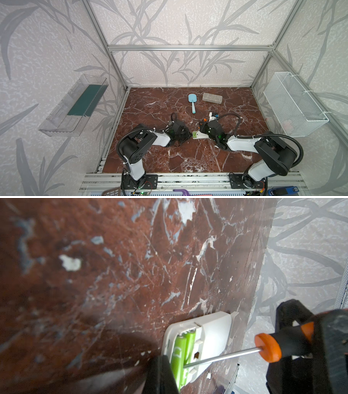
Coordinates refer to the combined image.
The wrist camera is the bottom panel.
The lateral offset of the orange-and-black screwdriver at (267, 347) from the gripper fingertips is 7.9 centimeters to the right.
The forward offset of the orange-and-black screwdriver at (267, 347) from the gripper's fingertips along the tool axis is 0.5 centimeters.
